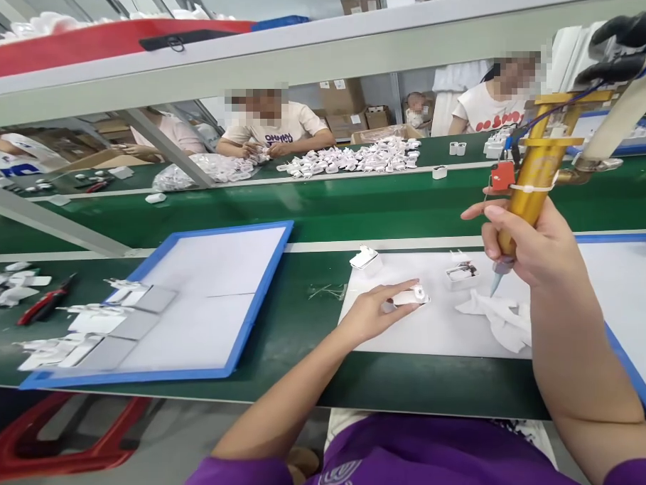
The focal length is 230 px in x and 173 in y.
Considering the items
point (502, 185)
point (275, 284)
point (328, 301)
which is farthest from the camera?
point (275, 284)

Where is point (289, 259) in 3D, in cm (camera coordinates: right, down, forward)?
(-7.0, 5.5, 59.7)

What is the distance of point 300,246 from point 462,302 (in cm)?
40.5

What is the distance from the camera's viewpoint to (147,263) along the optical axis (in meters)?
0.74

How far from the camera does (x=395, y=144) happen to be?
35.32 inches

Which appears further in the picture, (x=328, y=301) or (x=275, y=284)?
(x=275, y=284)

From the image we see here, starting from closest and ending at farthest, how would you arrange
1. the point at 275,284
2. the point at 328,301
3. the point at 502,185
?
the point at 502,185 < the point at 328,301 < the point at 275,284

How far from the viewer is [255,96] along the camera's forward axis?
982 mm

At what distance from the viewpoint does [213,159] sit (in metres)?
1.19

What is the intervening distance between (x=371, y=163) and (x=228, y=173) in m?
0.59

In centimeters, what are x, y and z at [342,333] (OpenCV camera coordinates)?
(2.8, 15.8, 31.3)

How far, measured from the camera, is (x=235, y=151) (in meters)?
1.16

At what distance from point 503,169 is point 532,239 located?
0.08m

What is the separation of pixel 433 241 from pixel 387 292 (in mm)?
250

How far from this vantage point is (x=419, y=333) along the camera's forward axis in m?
0.34

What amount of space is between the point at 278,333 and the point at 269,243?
274 mm

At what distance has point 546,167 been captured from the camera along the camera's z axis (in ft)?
0.42

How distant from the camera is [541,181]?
0.13 metres

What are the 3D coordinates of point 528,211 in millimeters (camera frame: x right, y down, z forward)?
(169, -34, 152)

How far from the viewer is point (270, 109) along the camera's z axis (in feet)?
3.37

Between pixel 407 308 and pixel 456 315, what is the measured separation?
0.346ft
